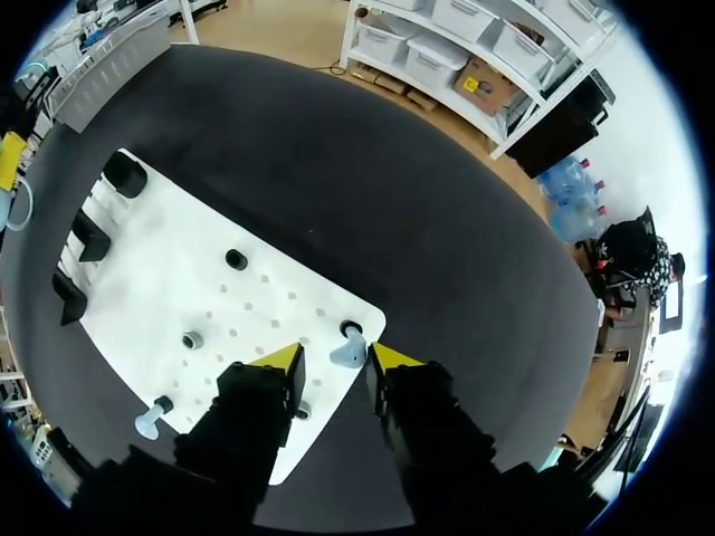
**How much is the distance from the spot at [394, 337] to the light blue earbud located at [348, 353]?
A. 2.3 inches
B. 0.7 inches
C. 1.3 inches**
A

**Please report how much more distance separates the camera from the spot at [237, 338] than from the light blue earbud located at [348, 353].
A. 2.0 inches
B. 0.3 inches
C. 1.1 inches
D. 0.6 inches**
C

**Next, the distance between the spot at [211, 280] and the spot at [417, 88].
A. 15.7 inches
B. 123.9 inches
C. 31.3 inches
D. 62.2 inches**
D

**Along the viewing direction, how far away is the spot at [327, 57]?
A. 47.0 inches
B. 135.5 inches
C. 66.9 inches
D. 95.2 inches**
A

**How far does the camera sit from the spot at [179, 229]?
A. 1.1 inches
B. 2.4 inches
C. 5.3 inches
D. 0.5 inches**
C

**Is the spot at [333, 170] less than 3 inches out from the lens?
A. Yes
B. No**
B

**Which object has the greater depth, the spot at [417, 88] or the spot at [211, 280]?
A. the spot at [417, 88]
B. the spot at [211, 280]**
A

